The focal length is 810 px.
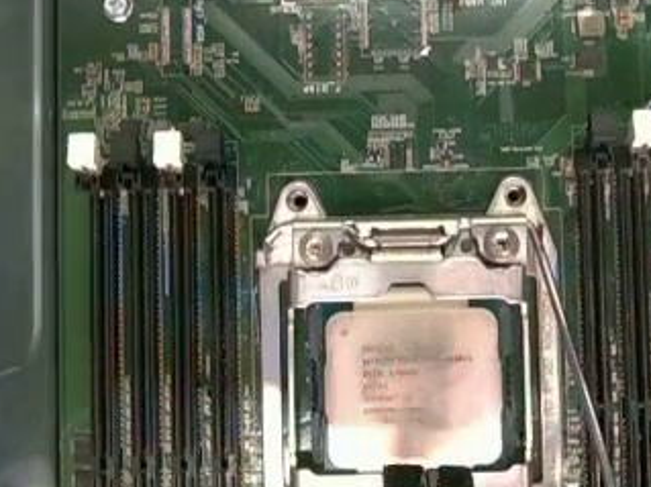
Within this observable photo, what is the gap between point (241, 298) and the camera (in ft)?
0.688

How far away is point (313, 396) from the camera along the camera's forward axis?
8.15 inches

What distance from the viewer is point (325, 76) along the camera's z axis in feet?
0.685

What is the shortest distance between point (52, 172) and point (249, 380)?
0.242 ft

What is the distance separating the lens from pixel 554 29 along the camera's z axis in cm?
20.5

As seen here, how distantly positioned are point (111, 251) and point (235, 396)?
0.048 metres

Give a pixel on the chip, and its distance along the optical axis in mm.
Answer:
[409,386], 200 mm

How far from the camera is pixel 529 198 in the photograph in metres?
0.204

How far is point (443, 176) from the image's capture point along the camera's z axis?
207 millimetres

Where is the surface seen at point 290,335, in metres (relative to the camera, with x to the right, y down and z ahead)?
(-0.008, 0.023, 0.205)

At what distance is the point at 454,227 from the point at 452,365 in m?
0.034

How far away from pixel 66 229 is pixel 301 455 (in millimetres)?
83

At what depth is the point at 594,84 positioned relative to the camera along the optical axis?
0.669 ft

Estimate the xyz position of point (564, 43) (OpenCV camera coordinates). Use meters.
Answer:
(0.062, -0.052, 0.204)

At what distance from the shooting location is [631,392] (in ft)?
0.663
